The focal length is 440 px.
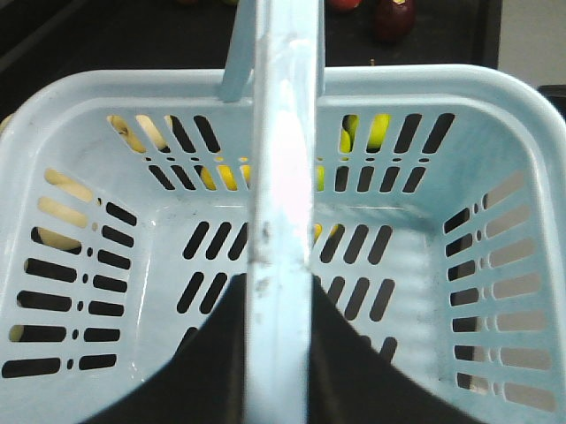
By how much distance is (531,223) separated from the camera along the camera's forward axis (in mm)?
201

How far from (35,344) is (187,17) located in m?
0.794

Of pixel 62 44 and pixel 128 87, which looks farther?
pixel 62 44

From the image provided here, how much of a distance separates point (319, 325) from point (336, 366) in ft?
0.045

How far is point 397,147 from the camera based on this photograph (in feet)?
0.950

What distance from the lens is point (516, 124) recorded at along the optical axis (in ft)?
0.675

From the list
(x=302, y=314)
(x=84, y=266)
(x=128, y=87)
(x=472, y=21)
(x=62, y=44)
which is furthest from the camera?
(x=472, y=21)

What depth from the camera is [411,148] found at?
0.264 meters

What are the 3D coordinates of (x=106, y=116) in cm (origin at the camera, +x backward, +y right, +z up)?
(-24.0, -9.1, 4.3)

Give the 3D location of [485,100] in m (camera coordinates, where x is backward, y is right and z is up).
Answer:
(-0.210, 0.101, 0.045)

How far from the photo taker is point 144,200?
324 millimetres

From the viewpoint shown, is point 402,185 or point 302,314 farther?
point 402,185

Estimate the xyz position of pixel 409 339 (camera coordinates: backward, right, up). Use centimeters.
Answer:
(-29.6, 9.2, -9.8)

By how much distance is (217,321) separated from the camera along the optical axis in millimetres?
91

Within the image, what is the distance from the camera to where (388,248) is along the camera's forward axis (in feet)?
1.057

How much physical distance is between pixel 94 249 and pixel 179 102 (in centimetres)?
12.7

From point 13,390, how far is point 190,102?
0.170 metres

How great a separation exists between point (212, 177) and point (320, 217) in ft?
0.299

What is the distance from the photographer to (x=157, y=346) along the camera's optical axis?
31.1cm

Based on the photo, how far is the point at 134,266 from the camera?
12.92 inches

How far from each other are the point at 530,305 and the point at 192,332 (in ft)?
0.709

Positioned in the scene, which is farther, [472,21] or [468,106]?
[472,21]

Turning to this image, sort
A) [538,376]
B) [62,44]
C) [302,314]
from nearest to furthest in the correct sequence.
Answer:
[302,314], [538,376], [62,44]
